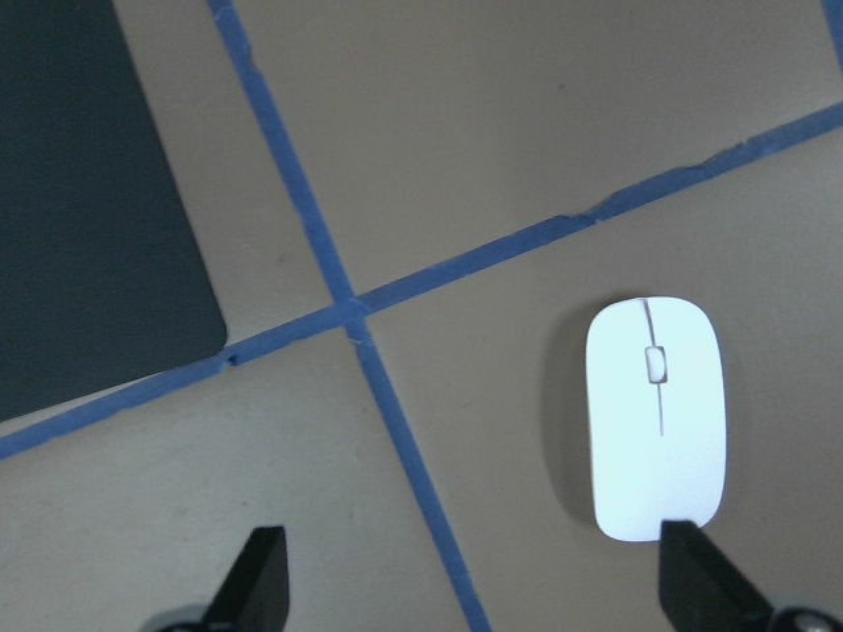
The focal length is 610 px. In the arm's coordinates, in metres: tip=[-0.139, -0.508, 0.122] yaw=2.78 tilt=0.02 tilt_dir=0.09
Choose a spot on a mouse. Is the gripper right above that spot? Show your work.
Mouse: at (655, 416)
Spot straight below the gripper: (456, 416)
Error right in the image ≈ 0.084 m
Error up in the image ≈ 0.005 m
Image right, in the arm's axes = (cos(yaw), sin(yaw)) = (cos(2.78), sin(2.78)) = (-0.935, 0.354)
Image up, in the arm's axes = (-sin(yaw), cos(yaw)) = (-0.354, -0.935)
Move = error right · image right + error up · image up = 0.084 · (-0.935, 0.354) + 0.005 · (-0.354, -0.935) = (-0.080, 0.025) m
New position = tip + move = (-0.139, -0.508) + (-0.080, 0.025) = (-0.219, -0.483) m
Length of the move = √((-0.080)² + 0.025²) = 0.084 m
Lined up (within 0.02 m)? 0.084 ≥ 0.02, so no
